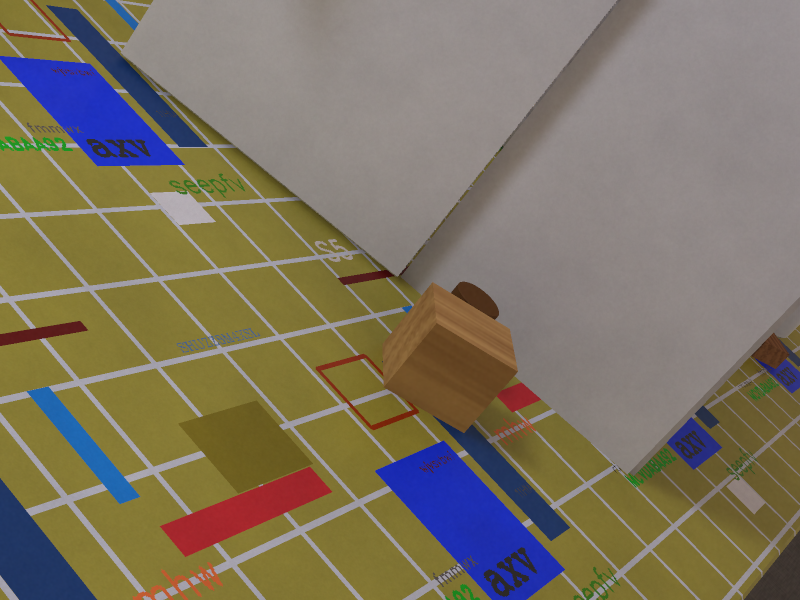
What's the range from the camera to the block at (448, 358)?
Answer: Its depth is about 23 in.
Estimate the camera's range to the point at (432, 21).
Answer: The depth is 25 in.
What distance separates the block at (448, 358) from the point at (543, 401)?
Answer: Looks like 5 in.
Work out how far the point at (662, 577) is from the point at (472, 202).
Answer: About 8 in apart.
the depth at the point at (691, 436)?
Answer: 31 in from the camera.
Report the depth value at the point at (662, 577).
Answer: Looks like 24 in.
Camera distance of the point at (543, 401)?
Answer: Approximately 27 in.
